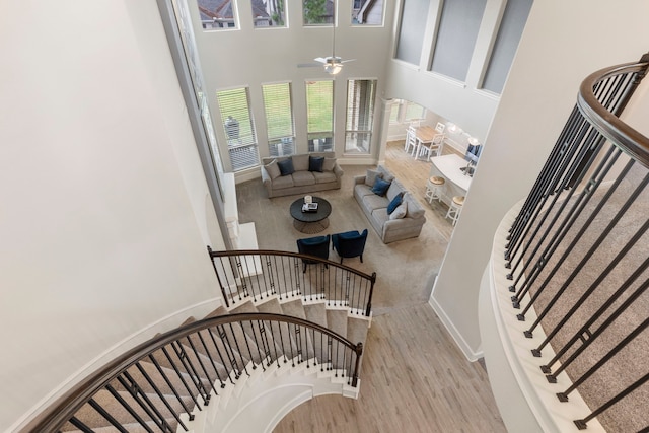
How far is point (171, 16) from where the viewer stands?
10.9 feet

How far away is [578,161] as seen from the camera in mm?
1637

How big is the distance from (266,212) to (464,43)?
18.3ft

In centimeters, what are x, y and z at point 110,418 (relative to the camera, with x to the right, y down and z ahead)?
(-98, 92, 144)

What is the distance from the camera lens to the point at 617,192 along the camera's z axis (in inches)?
110

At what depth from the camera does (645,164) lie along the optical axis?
1.08 meters

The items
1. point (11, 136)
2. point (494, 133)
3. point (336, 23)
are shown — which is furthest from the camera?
point (336, 23)

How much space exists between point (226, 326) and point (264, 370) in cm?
87

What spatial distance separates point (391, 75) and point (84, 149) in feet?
25.1

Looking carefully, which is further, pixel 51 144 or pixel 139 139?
pixel 139 139

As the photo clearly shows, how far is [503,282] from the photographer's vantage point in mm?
1922

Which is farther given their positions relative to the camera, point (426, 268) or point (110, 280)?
point (426, 268)

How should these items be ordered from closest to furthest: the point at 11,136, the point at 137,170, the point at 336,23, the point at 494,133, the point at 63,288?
the point at 11,136
the point at 63,288
the point at 137,170
the point at 494,133
the point at 336,23

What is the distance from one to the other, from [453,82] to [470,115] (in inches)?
31.4

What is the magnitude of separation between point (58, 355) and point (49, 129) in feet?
5.43

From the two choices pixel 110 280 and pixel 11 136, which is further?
pixel 110 280

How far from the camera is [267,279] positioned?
591 cm

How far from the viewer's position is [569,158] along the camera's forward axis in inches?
66.2

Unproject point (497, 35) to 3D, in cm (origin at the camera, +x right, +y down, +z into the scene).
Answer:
(292, -305, 531)

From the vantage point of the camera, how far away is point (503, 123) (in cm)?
335

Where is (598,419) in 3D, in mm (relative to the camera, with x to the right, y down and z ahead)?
(1174, 868, 1346)

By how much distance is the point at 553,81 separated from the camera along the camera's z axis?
2811mm

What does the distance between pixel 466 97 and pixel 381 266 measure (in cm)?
365
